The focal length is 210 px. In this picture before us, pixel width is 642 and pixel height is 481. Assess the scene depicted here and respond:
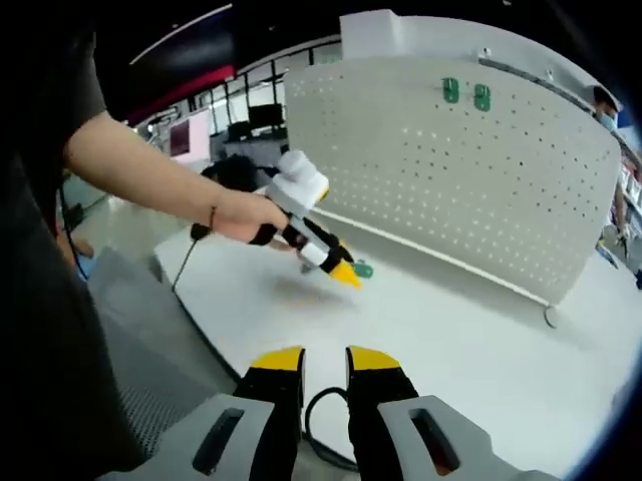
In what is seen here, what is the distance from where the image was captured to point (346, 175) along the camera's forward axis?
439mm

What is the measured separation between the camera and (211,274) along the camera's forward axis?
38.2cm

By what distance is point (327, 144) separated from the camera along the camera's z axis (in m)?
0.424

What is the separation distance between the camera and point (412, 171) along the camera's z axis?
0.341 metres

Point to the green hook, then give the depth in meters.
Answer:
(363, 270), 0.355 meters

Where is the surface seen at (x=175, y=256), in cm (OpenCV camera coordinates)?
(-37.5, 1.8, 43.6)

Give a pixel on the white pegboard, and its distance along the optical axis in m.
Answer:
(451,190), 0.310 m

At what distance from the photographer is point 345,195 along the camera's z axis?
469mm

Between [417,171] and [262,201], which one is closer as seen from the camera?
[262,201]

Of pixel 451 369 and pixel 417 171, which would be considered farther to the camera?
pixel 417 171

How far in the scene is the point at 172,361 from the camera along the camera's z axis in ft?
0.755

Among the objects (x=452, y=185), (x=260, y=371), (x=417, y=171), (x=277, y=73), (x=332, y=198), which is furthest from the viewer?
(x=277, y=73)

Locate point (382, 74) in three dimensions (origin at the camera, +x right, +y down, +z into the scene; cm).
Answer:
(9.9, -30.0, 26.5)

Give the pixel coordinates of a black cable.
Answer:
[309,413]

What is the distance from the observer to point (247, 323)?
293mm

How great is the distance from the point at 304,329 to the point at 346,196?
0.306 metres

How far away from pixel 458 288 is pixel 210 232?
0.586m

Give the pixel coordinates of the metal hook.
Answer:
(548,319)

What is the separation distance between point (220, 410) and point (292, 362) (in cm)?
4.3

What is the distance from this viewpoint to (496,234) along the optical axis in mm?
287

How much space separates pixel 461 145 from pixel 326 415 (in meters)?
0.418
